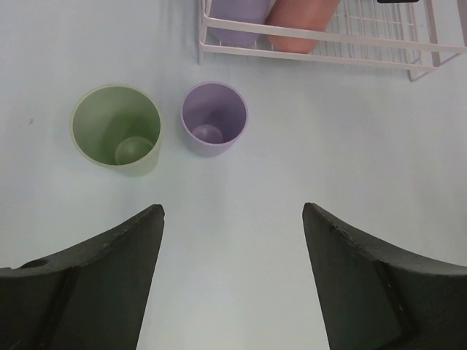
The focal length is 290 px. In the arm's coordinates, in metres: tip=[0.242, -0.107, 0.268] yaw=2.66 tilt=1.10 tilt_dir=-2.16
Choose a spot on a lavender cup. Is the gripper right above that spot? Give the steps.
Lavender cup: at (214, 111)
Spot straight below the gripper: (199, 228)
Offset right in the picture ≈ 0.015 m
Offset up in the picture ≈ 0.155 m
Picture right, in the arm's axes = (cos(yaw), sin(yaw)) = (cos(2.66), sin(2.66)) = (-0.886, 0.463)
Picture up, in the arm's axes = (-sin(yaw), cos(yaw)) = (-0.463, -0.886)
Move = offset right × picture right + offset up × picture up = 0.015 × (-0.886, 0.463) + 0.155 × (-0.463, -0.886) = (-0.085, -0.130) m
Goal = tip + move = (0.242, -0.107) + (-0.085, -0.130) = (0.157, -0.237) m
Distance to move = √((-0.085)² + (-0.130)²) = 0.155 m
Lined up (within 0.02 m)? 0.155 ≥ 0.02, so no
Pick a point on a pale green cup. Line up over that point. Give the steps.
Pale green cup: at (115, 119)
Spot straight below the gripper: (199, 228)
Offset right in the picture ≈ -0.107 m
Offset up in the picture ≈ 0.126 m
Picture right, in the arm's axes = (cos(yaw), sin(yaw)) = (cos(2.66), sin(2.66)) = (-0.886, 0.463)
Picture up, in the arm's axes = (-sin(yaw), cos(yaw)) = (-0.463, -0.886)
Move = offset right × picture right + offset up × picture up = -0.107 × (-0.886, 0.463) + 0.126 × (-0.463, -0.886) = (0.036, -0.161) m
Goal = tip + move = (0.242, -0.107) + (0.036, -0.161) = (0.278, -0.268) m
Distance to move = √(0.036² + (-0.161)²) = 0.165 m
Lined up to begin with (within 0.02 m)? 0.165 ≥ 0.02, so no
